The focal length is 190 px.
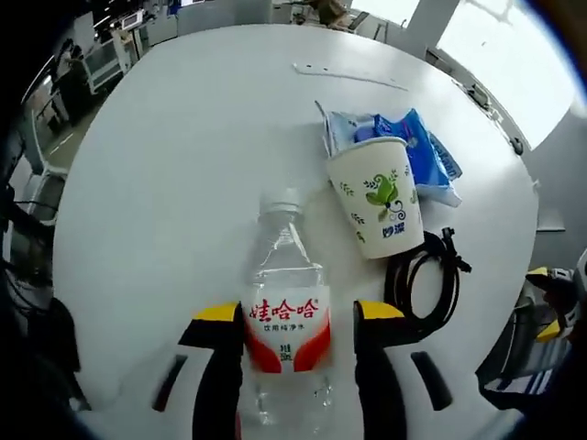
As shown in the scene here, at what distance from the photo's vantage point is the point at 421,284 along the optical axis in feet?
0.52

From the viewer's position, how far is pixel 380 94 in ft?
0.96

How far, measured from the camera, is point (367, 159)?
124mm

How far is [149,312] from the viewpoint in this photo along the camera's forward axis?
4.41 inches

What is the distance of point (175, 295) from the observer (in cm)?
12.4

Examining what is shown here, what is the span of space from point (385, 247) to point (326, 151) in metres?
0.13

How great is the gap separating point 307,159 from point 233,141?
0.08 meters

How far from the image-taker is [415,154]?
192mm

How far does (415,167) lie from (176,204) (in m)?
0.25

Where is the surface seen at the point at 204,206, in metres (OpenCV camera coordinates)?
(-0.084, -0.010, 0.157)

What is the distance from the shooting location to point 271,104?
0.23m

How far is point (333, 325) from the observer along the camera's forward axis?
0.14m

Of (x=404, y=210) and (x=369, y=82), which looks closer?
(x=404, y=210)

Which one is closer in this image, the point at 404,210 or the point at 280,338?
the point at 280,338

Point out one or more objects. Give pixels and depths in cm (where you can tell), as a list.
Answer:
- blue packet (423, 157): 18.2 cm
- clear water bottle (284, 321)
- white paper cup (378, 197): 12.3 cm
- coiled black cable (426, 284)
- thin white strip (348, 75): 30.6 cm
- round white table (183, 157): 17.4 cm

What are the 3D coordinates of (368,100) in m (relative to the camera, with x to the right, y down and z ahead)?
(0.119, -0.202, 0.273)

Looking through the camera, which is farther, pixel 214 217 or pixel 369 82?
pixel 369 82

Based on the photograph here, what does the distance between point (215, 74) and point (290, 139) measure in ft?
0.73
